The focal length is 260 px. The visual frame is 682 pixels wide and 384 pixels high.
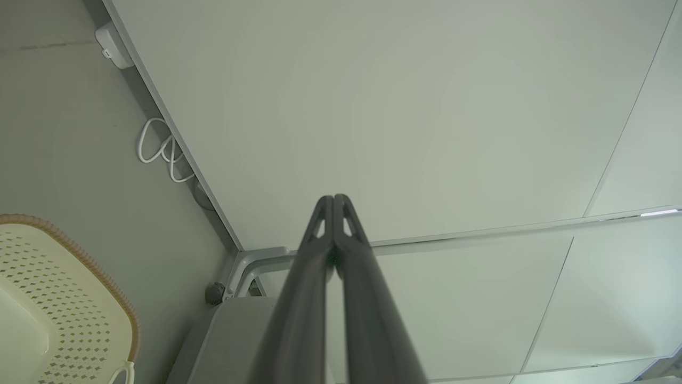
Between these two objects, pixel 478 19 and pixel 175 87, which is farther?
pixel 175 87

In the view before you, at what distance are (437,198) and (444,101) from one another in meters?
0.304

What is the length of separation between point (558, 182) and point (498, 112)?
33.1 cm

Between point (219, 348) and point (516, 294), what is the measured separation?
1.123 metres

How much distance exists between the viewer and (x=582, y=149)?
2.305 feet

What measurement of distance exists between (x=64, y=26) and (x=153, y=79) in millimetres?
182

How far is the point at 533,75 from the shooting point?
604mm

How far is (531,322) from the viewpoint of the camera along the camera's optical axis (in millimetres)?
1176

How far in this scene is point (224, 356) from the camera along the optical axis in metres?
0.576

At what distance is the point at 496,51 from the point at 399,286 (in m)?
0.869

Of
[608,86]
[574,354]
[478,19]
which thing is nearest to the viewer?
[478,19]

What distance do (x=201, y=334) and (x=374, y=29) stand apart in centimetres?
83.7

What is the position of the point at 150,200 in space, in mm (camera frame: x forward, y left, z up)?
(666, 497, -44)

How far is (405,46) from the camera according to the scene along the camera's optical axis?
578mm

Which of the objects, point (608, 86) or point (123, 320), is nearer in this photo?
point (123, 320)

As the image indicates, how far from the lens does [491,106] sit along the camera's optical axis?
0.650 metres

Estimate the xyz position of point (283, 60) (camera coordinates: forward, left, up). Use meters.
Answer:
(0.595, 0.132, 0.285)

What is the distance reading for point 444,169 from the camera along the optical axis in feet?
2.487

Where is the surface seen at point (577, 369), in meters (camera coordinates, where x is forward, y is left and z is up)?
(1.372, -1.332, -1.048)

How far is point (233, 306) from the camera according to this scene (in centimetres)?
69.5

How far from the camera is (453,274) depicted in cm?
100.7

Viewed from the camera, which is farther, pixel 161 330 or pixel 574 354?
pixel 574 354

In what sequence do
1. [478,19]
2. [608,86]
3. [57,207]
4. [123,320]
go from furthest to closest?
[608,86] > [478,19] > [57,207] > [123,320]
